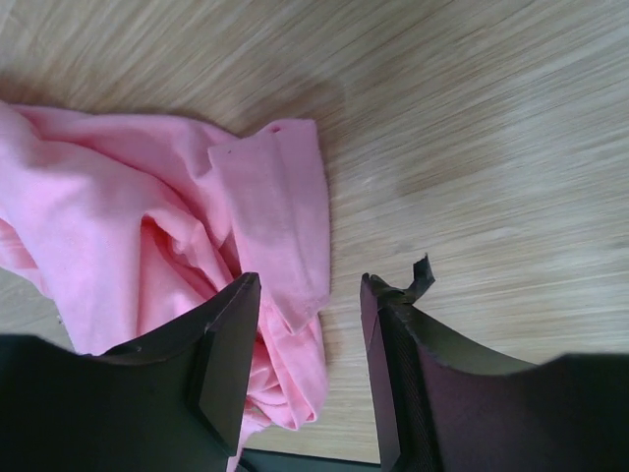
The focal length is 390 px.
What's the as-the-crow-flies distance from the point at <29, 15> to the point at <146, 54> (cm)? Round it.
Approximately 5 centimeters.
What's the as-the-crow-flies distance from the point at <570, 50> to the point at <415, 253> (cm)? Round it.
Approximately 9 centimeters.
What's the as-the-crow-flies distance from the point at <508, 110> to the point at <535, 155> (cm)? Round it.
Approximately 2 centimeters.
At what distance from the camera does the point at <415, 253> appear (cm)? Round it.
I'd estimate 17 centimeters.
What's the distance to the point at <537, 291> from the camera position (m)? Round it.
It's 0.17 meters away.
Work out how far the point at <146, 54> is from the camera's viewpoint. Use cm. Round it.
That's 15 centimeters.
